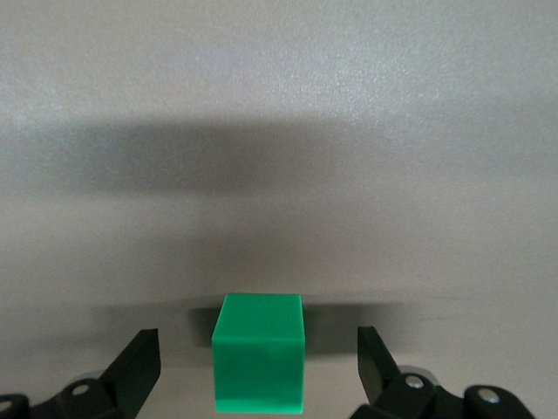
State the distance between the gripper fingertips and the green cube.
about 1.6 in
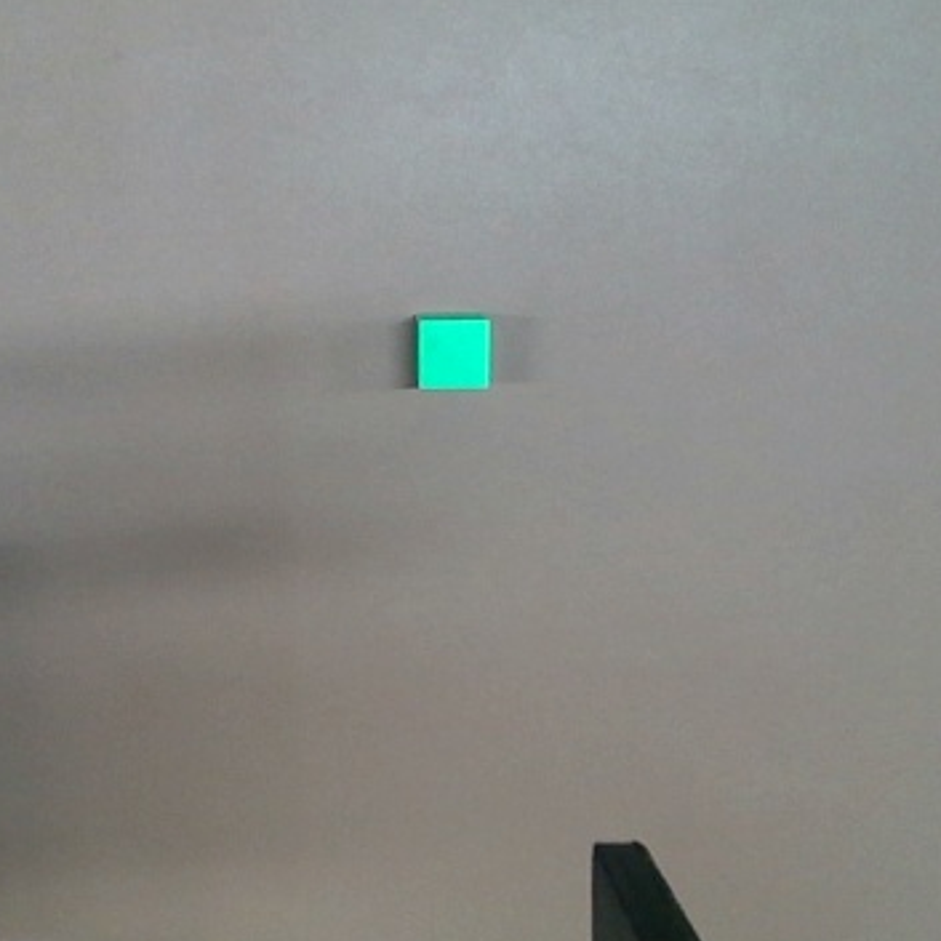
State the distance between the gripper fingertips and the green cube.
about 15.1 in
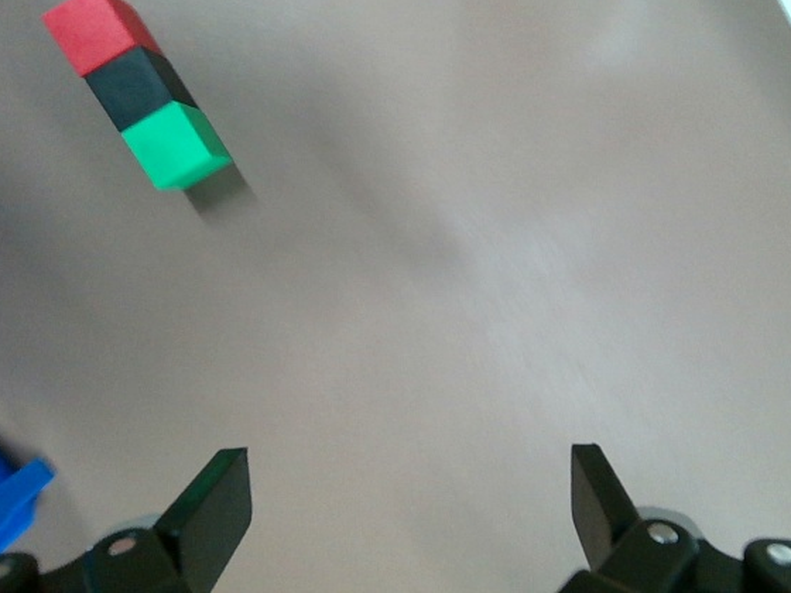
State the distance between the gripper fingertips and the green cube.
about 8.4 in
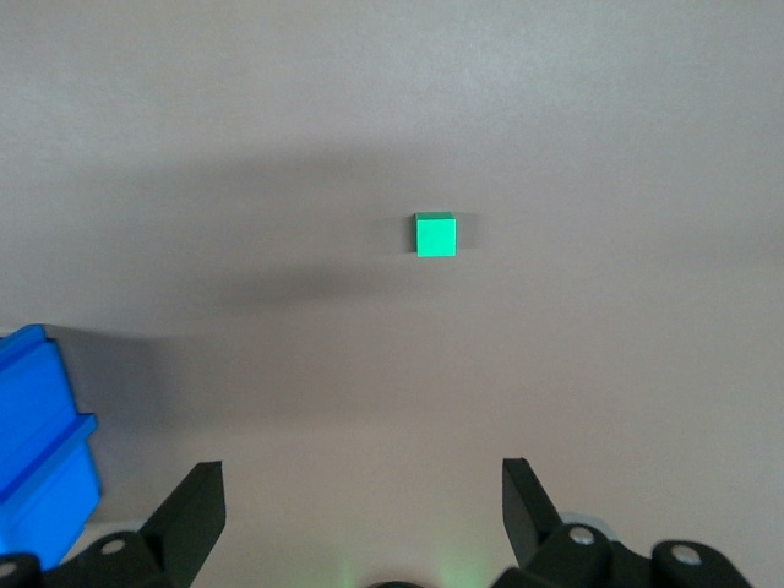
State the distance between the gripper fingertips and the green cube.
about 11.7 in
